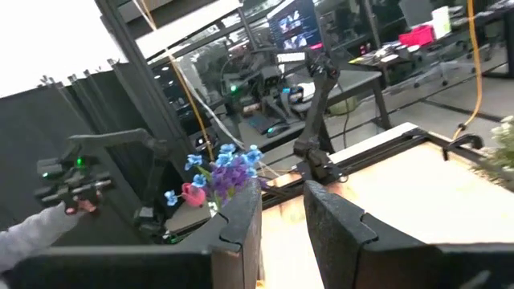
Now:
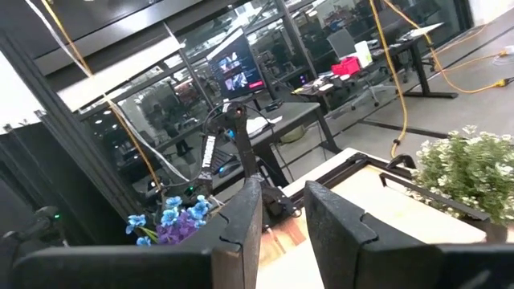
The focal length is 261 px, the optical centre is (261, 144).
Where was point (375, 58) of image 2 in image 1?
[455, 28]
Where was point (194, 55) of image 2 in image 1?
[252, 16]
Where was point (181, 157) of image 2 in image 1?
[229, 118]
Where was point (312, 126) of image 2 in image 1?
[366, 100]
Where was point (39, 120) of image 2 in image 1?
[111, 68]
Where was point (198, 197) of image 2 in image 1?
[251, 147]
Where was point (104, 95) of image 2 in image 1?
[166, 49]
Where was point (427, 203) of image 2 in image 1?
[496, 183]
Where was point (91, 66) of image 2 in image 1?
[156, 20]
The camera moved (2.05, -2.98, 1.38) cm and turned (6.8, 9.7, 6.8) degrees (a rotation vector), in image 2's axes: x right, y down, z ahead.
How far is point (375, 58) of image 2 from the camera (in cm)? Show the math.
Match in image 1: (455, 28)
Lens distortion: small
With the camera's turn undone = (455, 28) rotated by (-6.8, -9.7, -6.8) degrees = (376, 56)
Disparity in y = 56 - 58 = -2 px, too small to triangulate
Depth ≈ 260.7 cm
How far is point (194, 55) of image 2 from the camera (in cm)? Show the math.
Match in image 1: (252, 16)
Lens distortion: small
With the camera's turn undone = (252, 16) rotated by (-6.8, -9.7, -6.8) degrees = (196, 54)
Disparity in x = 196 - 194 = 2 px, too small to triangulate
Depth ≈ 354.2 cm
